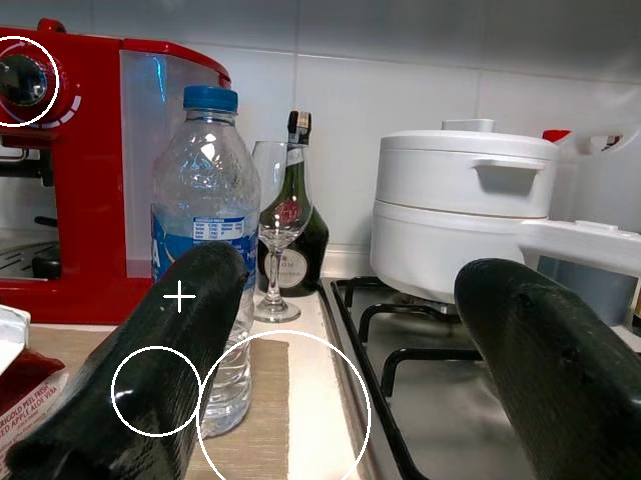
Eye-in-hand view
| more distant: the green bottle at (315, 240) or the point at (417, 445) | the green bottle at (315, 240) |
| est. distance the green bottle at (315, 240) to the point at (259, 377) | 24.0 cm |
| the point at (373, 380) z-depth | 30.6 cm |
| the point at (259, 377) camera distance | 32.0 cm |
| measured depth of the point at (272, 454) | 23.6 cm |
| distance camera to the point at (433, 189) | 38.2 cm |
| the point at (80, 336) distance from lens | 36.2 cm |
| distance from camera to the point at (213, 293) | 7.8 cm |
